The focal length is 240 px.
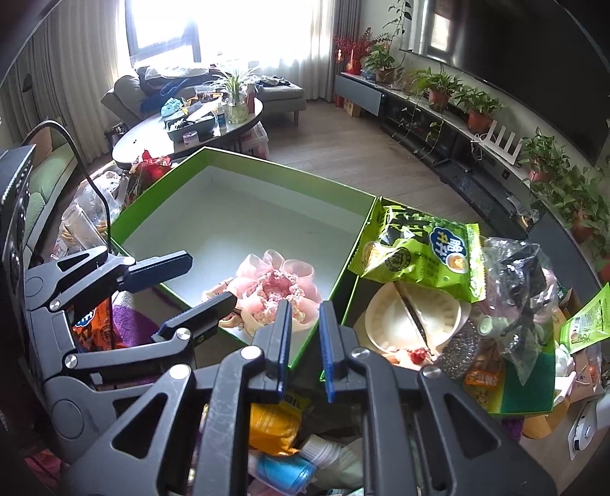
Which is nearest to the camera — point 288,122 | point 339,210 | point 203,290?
point 203,290

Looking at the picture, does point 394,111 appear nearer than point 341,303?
No

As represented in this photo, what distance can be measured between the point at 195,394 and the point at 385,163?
5.205 feet

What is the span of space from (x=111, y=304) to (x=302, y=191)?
28.6 cm

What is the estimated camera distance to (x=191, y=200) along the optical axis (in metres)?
0.330

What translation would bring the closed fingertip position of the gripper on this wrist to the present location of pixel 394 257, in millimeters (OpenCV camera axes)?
(72, -29, 56)

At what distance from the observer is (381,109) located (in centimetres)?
153.8

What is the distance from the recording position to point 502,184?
1043 mm

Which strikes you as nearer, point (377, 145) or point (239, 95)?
point (239, 95)

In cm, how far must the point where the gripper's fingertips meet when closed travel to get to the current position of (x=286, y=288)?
9.4

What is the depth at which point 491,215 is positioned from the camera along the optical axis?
3.182 feet

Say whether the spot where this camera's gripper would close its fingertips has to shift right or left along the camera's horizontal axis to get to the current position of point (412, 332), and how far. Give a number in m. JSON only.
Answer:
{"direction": "right", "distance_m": 0.081}

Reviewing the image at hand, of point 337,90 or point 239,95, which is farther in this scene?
point 337,90

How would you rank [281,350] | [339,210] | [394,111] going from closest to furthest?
[281,350]
[339,210]
[394,111]

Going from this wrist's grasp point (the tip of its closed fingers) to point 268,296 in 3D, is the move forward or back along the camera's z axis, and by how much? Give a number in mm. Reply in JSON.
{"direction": "forward", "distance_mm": 82}

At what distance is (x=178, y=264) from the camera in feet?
0.479

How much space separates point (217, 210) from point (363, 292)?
0.244m

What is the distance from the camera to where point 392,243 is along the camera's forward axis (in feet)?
0.656

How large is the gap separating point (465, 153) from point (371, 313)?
145.9cm

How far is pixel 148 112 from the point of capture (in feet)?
3.353

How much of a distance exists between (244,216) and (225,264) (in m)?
0.082

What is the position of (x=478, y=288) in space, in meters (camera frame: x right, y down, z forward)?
(0.143, 0.033, 0.154)

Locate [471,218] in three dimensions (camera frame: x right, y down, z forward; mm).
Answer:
(950, -173, 1099)

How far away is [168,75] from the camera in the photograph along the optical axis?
0.973 meters

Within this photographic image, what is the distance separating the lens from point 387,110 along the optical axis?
59.47 inches

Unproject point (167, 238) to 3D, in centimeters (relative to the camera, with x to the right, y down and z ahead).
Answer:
(-19.7, -1.5, 29.1)

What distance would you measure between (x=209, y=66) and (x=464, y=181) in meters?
1.757
